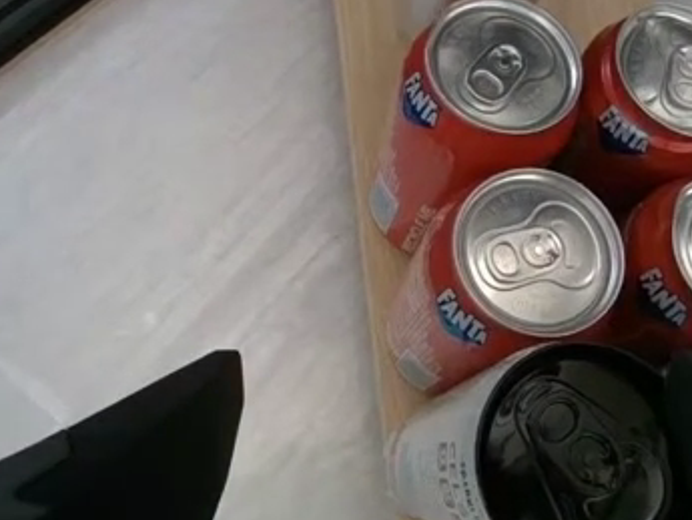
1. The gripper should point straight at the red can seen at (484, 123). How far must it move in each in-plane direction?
right 20mm, up 26mm
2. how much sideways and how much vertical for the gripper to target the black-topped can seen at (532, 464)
right 22mm, down 37mm
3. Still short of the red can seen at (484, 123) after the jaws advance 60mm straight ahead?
yes
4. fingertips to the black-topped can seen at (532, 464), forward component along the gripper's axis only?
25mm
